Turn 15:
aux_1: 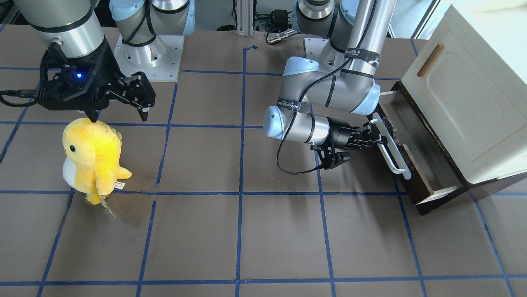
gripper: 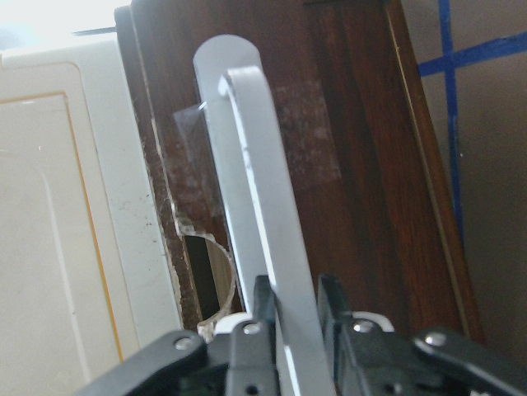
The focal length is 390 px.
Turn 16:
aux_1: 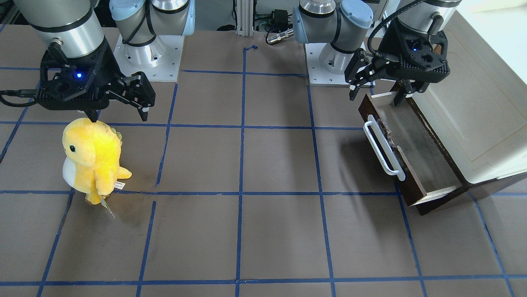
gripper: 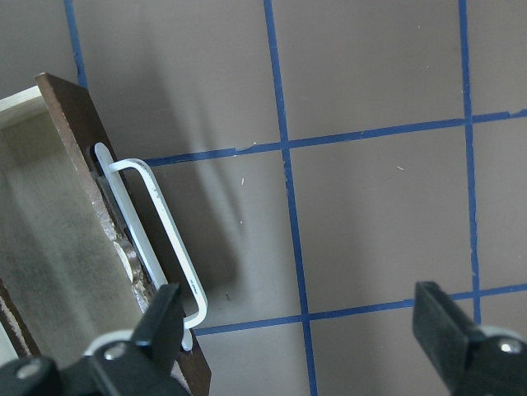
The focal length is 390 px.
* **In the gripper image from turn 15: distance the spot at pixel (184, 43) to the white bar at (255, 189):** 16.1 centimeters
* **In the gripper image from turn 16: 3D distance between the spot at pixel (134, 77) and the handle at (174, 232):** 23.2 centimeters
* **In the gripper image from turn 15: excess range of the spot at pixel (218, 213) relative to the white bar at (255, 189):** 11.4 centimeters
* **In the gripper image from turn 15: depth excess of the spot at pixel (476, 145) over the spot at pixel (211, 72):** 8.6 centimeters
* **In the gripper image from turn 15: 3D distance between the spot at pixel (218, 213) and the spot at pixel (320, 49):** 13.5 centimeters
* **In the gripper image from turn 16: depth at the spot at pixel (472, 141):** 49.7 centimeters
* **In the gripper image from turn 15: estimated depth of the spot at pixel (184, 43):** 25.1 centimeters
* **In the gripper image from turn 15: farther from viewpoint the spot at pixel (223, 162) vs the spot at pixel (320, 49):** The spot at pixel (320, 49)
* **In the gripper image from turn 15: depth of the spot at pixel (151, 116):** 24.5 centimeters
